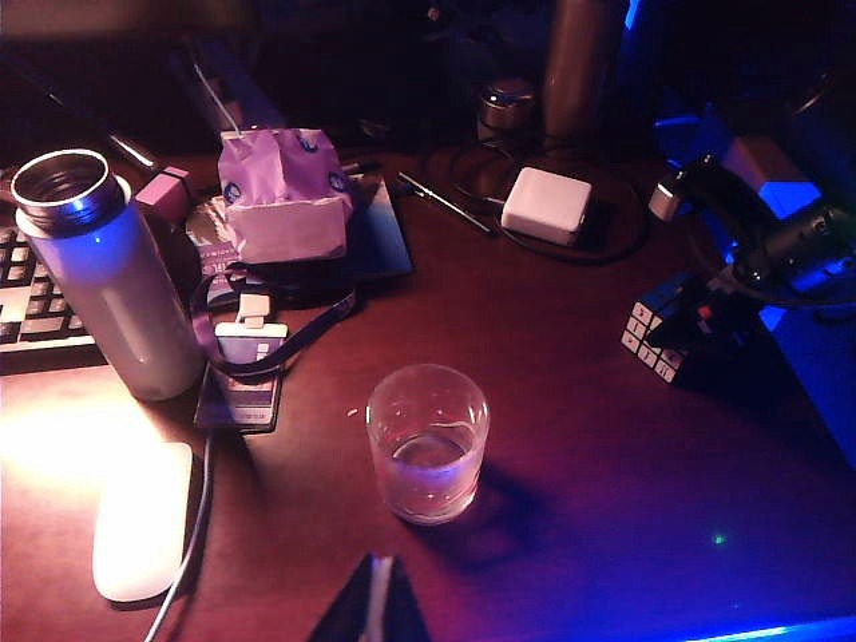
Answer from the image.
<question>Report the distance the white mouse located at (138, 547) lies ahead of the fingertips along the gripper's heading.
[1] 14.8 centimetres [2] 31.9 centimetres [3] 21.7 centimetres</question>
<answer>[3]</answer>
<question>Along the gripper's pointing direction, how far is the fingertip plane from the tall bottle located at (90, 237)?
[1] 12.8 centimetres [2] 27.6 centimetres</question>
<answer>[2]</answer>
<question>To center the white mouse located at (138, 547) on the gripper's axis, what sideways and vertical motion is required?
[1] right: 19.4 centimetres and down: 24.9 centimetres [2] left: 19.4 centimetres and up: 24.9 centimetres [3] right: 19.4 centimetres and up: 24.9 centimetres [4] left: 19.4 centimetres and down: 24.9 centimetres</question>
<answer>[4]</answer>
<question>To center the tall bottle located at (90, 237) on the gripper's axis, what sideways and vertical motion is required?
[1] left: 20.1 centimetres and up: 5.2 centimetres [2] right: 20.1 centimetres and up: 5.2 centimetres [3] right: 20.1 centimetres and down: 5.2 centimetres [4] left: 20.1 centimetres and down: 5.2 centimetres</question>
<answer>[4]</answer>
